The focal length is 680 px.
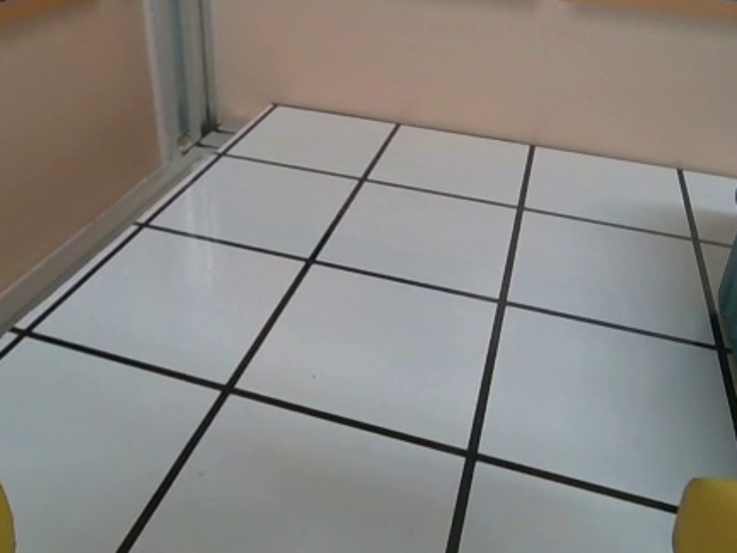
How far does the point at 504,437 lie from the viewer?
0.262 metres

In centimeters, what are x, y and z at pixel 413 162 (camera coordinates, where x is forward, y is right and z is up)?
(45.6, 3.0, 7.6)

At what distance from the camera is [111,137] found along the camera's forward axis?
45.0 centimetres

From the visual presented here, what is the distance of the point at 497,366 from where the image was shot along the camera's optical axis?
0.972 ft

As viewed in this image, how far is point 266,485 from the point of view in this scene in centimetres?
23.6

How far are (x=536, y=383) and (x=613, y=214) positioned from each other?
168 millimetres

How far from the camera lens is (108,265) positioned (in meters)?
0.337

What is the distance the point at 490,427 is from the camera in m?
0.266

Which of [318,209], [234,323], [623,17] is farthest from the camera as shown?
[623,17]

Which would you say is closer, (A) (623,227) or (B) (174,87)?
(A) (623,227)

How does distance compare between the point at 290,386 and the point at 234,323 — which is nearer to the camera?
the point at 290,386

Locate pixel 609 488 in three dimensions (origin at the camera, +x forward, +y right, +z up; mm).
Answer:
(246, 86, -76)

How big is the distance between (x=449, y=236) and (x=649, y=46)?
0.631 ft

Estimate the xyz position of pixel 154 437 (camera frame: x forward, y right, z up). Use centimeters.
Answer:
(24.9, -8.0, -6.0)

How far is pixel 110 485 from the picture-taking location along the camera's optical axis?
0.231 metres

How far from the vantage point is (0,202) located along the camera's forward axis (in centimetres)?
35.8

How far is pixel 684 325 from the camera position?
12.92 inches

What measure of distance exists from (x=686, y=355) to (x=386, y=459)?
0.498ft

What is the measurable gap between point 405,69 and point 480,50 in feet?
0.180

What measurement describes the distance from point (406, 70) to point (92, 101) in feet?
0.716

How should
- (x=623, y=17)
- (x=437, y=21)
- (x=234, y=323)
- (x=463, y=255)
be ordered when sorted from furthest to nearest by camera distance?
(x=437, y=21) → (x=623, y=17) → (x=463, y=255) → (x=234, y=323)

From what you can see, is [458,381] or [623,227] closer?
[458,381]

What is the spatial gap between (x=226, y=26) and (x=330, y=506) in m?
0.394
